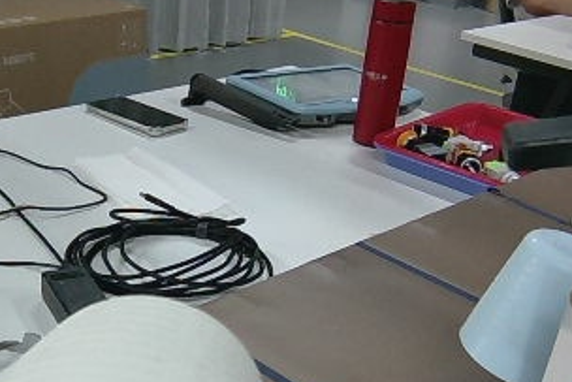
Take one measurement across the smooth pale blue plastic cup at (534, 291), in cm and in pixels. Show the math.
Real size ≈ 9.7 cm
Endpoints: (491, 372), (567, 233)
Size in pixels = √((567 - 491)² + (372 - 233)²) = 158 px
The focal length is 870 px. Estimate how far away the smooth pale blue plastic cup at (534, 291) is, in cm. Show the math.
Distance from the camera = focal length × real size / size in pixels = 870 × 9.7 / 158 = 53.4 cm
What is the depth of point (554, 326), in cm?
51.8
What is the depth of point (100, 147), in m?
1.265
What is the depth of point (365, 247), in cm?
87.6
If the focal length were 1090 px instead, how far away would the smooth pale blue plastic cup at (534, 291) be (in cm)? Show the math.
Distance from the camera = focal length × real size / size in pixels = 1090 × 9.7 / 158 = 66.9 cm
